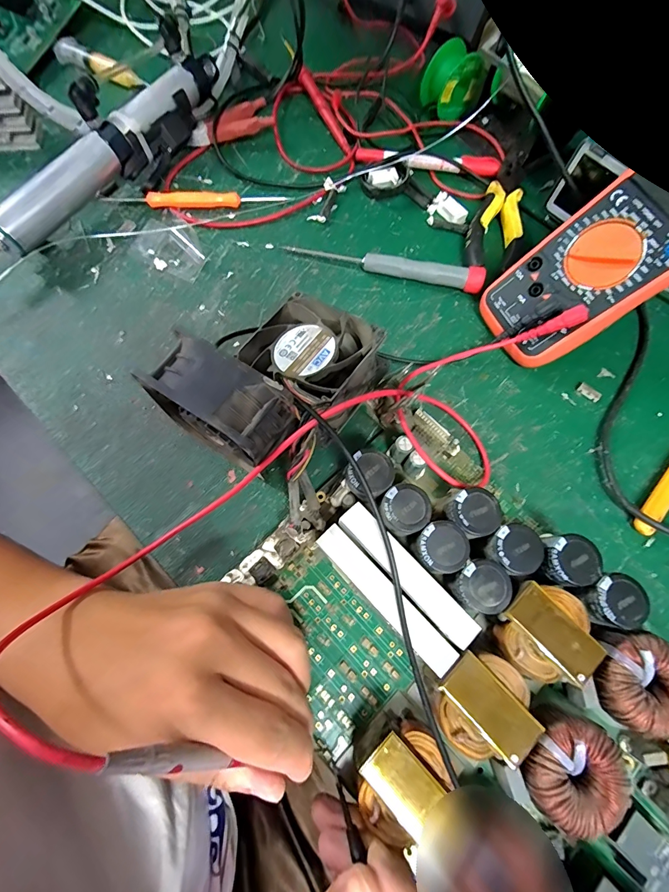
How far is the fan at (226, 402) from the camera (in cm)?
24.0
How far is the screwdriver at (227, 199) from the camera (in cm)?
34.6
